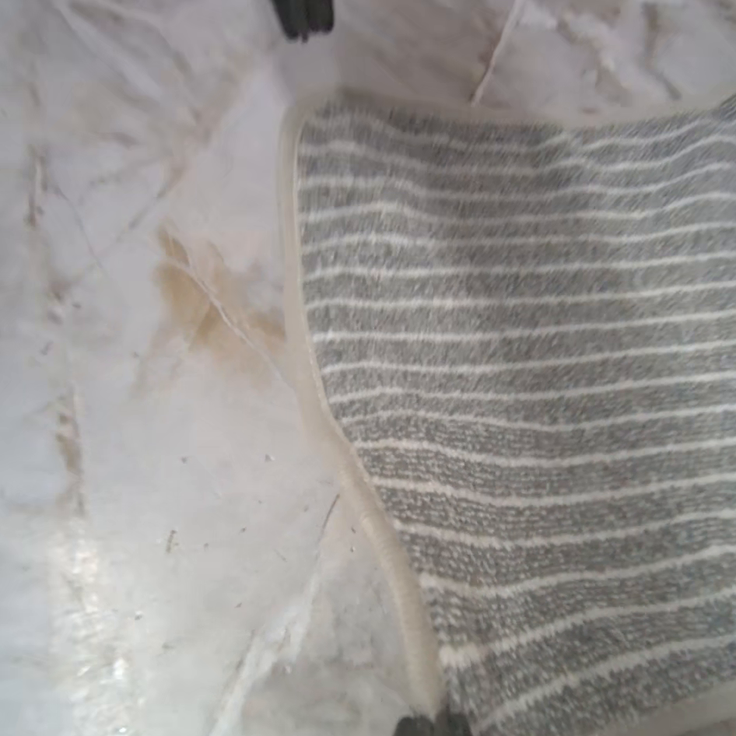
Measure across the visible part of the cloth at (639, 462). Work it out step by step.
Actual size ≈ 21.4 cm
Edge pixels: (519, 123), (730, 716)
Size in the image = √((730 - 519)² + (716 - 123)²) = 629 px
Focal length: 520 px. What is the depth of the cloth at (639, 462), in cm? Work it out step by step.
Distance = focal length · actual size / size in the image = 520 · 21.4 / 629 = 17.7 cm
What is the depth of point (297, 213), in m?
0.184
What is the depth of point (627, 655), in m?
0.152
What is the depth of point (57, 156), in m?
0.177
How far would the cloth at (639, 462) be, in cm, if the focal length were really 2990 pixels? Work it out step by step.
Distance = focal length · actual size / size in the image = 2990 · 21.4 / 629 = 101.7 cm
